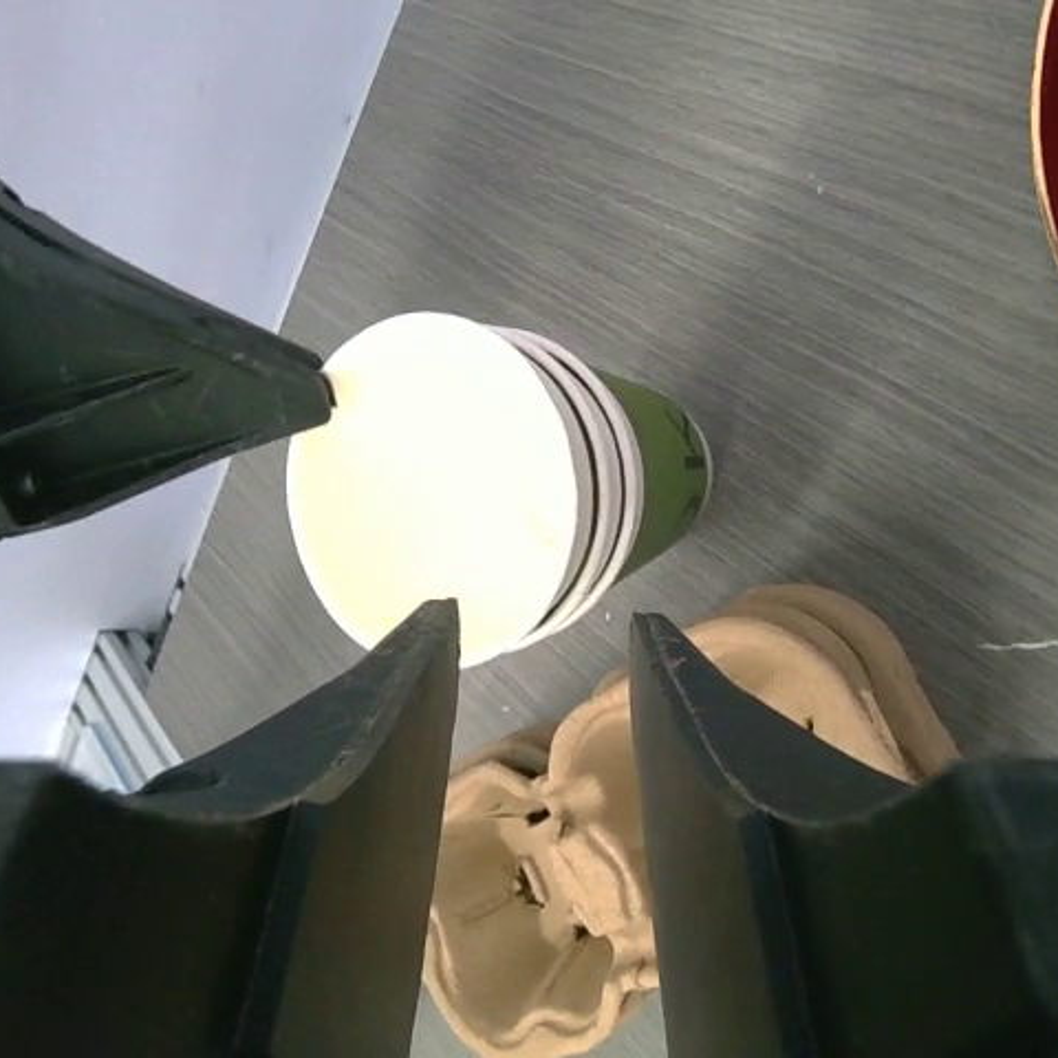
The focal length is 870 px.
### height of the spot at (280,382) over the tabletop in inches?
7.0 in.

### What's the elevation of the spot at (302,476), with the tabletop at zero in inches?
6.5 in.

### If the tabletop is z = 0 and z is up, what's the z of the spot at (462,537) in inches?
6.0 in.

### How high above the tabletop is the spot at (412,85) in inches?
0.0 in.

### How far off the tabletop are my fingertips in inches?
7.4 in.

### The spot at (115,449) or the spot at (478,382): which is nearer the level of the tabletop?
The spot at (478,382).

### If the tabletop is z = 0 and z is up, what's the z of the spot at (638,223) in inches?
0.0 in.

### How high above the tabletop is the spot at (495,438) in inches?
6.1 in.

